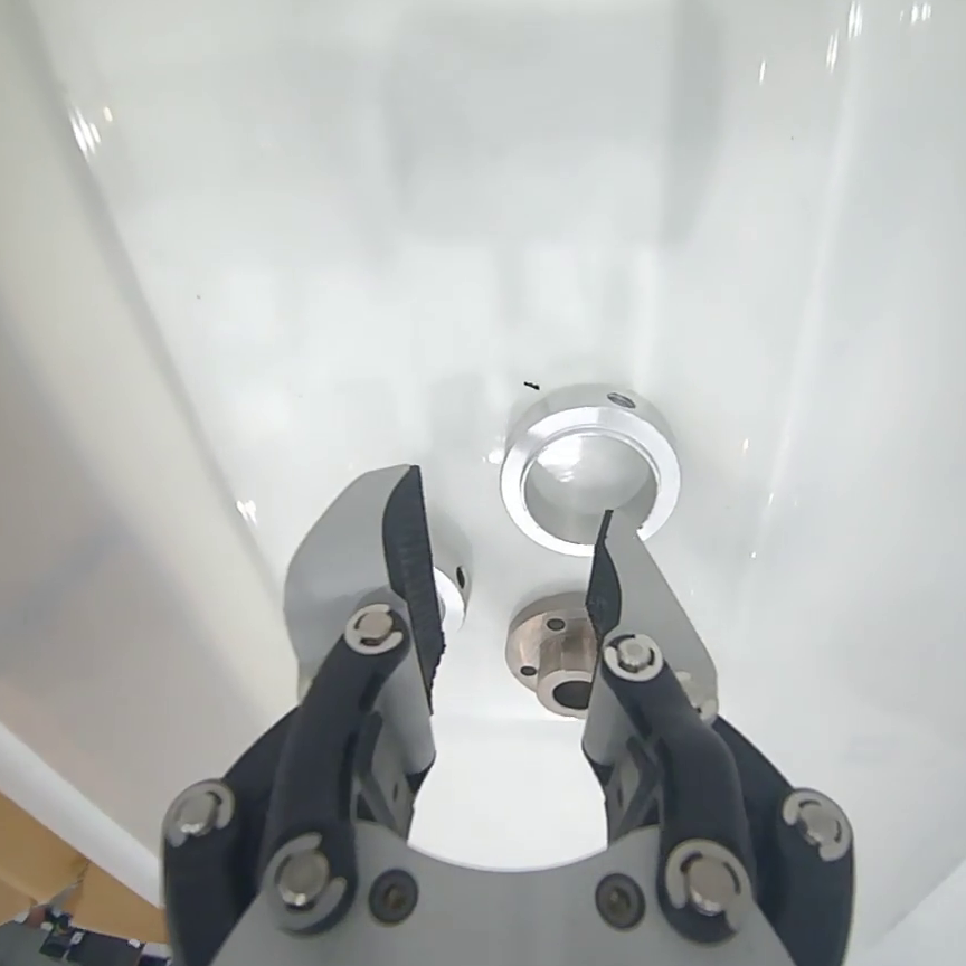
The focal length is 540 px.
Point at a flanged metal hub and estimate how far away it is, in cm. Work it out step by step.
Position in the image: (553, 655)
Endpoints: (545, 706), (555, 594)
Size in the image = √((555 - 545)² + (706 - 594)²) = 112 px
Actual size ≈ 4.1 cm
Depth = focal length × actual size / size in the image = 540 × 4.1 / 112 = 19.8 cm
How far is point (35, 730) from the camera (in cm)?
15.6
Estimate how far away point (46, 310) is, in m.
0.149
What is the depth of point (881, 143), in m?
0.106
